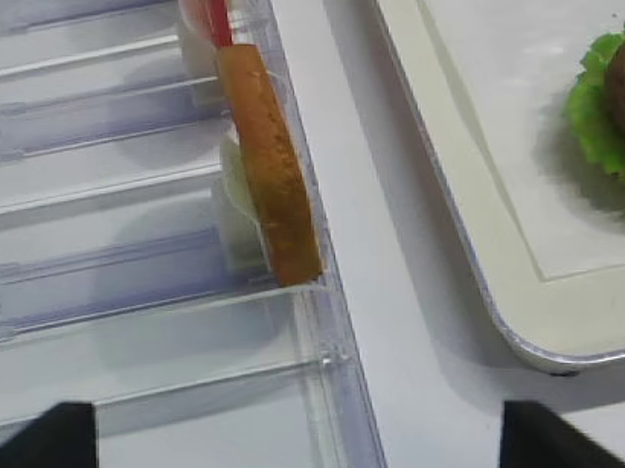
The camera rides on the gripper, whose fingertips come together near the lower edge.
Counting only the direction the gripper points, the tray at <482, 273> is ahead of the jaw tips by 20.2 cm.
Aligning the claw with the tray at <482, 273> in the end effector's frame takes 8.3 cm to the right and 4.6 cm down.
